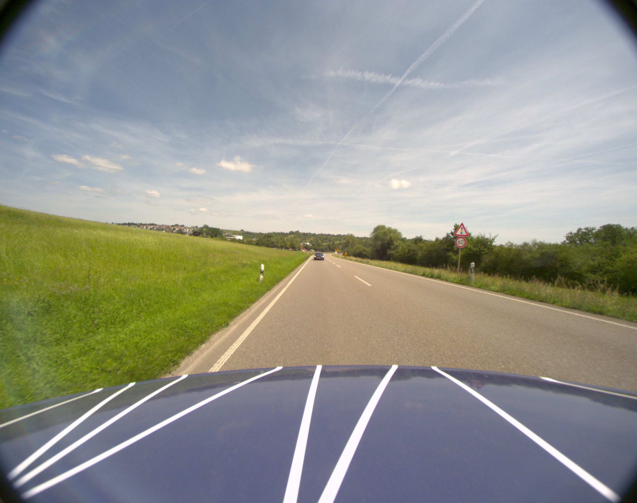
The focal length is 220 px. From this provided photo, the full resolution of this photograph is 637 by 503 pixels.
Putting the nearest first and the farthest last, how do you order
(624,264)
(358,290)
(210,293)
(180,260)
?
(210,293) < (358,290) < (180,260) < (624,264)

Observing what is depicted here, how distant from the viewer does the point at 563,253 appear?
2773 cm

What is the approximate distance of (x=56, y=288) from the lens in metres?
5.73

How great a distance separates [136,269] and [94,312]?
14.6 feet

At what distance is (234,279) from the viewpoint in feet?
37.1

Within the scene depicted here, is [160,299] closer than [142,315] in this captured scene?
No

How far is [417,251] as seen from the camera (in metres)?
63.3

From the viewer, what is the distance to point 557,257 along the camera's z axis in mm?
29091

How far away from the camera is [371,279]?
502 inches

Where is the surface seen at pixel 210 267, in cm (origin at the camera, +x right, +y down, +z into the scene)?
(-621, 74, 1270)

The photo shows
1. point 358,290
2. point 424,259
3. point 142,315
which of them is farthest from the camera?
point 424,259

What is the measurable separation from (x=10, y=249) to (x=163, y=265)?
14.5 ft

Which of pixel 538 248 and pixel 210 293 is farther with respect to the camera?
pixel 538 248

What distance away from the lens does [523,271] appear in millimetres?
32458

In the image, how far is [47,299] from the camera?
184 inches

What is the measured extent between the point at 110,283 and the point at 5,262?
93.9 inches

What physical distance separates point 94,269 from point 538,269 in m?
44.7

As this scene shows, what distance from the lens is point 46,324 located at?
4.10 m

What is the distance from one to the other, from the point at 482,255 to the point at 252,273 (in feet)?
144

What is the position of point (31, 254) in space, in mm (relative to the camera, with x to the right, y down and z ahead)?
(-9617, 5, 7451)

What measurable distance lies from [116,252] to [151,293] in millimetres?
6316

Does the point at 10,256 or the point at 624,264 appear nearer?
the point at 10,256

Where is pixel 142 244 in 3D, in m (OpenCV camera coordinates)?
(-11.72, -0.63, 14.83)
